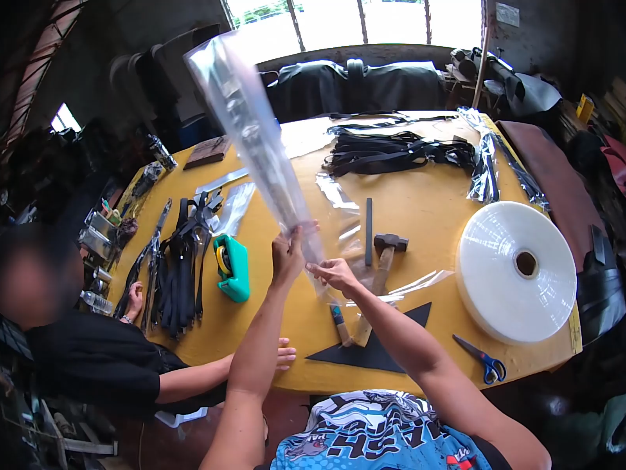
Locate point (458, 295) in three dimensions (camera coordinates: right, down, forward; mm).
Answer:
(407, 168, 571)

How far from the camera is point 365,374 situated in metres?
0.53

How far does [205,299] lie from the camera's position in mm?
764

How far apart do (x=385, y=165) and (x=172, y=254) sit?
949 mm

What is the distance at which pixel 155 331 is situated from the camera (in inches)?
28.75

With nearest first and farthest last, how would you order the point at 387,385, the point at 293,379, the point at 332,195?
the point at 387,385, the point at 293,379, the point at 332,195

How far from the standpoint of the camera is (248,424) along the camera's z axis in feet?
0.79

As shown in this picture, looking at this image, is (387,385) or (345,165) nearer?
(387,385)

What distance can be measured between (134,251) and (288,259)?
3.389 ft

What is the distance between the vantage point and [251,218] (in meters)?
1.08

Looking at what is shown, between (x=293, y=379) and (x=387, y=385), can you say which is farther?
(x=293, y=379)

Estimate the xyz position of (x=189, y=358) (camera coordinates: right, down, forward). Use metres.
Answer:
(-0.424, 0.413, 0.663)

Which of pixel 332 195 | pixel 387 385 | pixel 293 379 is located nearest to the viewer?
pixel 387 385

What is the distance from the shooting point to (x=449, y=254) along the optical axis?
65.4 centimetres

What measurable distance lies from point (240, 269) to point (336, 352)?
388mm

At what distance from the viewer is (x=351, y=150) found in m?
0.95

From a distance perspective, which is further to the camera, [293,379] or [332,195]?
[332,195]

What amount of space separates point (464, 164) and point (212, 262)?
1081mm

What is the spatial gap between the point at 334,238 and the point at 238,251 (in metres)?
0.32

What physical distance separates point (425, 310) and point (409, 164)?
0.57 metres

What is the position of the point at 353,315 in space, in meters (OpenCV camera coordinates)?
(0.108, 0.217, 0.623)

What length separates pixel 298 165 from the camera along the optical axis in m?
1.05

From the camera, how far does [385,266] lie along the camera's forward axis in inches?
25.61
